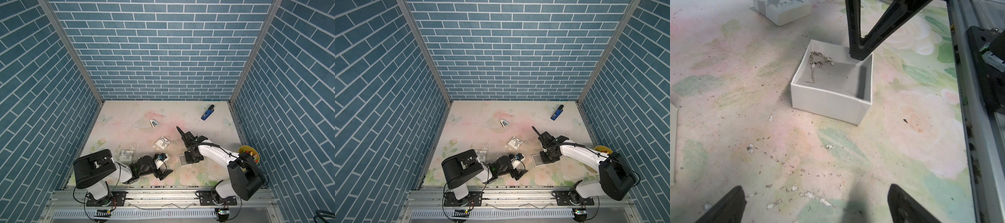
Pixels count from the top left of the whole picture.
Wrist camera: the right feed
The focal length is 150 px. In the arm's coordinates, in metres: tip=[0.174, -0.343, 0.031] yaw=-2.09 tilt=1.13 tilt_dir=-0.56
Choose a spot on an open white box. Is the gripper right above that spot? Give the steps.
Open white box: pixel (828, 100)
Spot straight below the gripper: (813, 192)
Gap right in the image ≈ 0.012 m
Gap up in the image ≈ 0.064 m
Image right, in the arm's axes = (cos(yaw), sin(yaw)) = (cos(-2.09), sin(-2.09)) = (-0.496, -0.868)
Image up, in the arm's axes = (-sin(yaw), cos(yaw)) = (0.868, -0.496)
Move = gap right * image right + gap up * image up = 0.012 * (-0.496, -0.868) + 0.064 * (0.868, -0.496) = (0.050, -0.042) m
Target = tip + move = (0.174, -0.343) + (0.050, -0.042) = (0.224, -0.385) m
Distance to move = sqrt(0.050^2 + (-0.042)^2) = 0.065 m
Lined up (within 0.02 m)? 0.065 >= 0.02, so no
